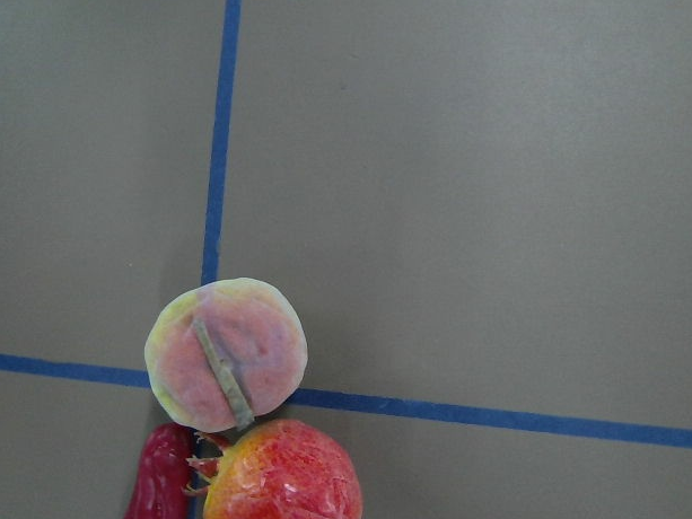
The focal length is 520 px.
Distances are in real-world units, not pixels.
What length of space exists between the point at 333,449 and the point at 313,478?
0.077 feet

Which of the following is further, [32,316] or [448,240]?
[32,316]

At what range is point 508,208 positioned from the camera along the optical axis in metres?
0.303

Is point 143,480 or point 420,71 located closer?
point 143,480

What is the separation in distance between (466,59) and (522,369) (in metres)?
0.185

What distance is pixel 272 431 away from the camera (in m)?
0.260

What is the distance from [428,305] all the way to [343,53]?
0.531 ft

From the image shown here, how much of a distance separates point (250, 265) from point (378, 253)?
0.257 ft

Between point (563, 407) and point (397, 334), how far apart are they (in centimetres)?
10.0

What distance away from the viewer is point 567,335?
294 mm

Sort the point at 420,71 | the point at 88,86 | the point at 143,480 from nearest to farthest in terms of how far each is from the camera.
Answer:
the point at 143,480, the point at 420,71, the point at 88,86

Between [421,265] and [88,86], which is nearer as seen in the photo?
[421,265]

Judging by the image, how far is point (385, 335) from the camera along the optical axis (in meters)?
0.304

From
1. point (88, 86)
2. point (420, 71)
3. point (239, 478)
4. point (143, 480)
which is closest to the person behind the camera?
point (239, 478)

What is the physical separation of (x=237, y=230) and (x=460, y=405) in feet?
0.547

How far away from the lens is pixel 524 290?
0.980 feet

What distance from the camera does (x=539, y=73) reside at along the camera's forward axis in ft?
1.006

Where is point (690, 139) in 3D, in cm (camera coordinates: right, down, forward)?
(19.5, -6.8, 29.5)

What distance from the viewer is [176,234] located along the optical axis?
322mm

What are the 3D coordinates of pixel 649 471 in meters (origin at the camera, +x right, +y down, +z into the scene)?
(0.166, 0.115, 0.285)

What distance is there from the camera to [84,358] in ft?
1.055

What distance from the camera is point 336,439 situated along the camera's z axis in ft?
0.993

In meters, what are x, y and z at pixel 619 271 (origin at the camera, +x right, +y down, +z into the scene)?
(0.154, 0.007, 0.294)
